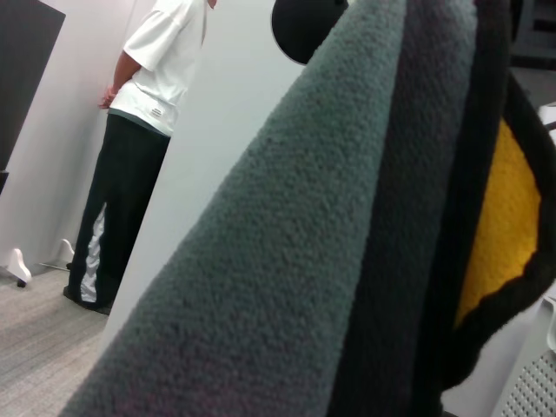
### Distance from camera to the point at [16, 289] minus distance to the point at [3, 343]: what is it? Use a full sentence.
Relative to the point at [3, 343], the point at [16, 289] is further back by 0.37 meters.

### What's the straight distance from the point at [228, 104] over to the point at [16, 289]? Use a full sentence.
As the crow flies, the point at [228, 104] to the point at [16, 289] is 1.89 meters.

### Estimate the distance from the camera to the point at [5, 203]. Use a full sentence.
From the lens, the point at [5, 203] is about 2.15 meters away.

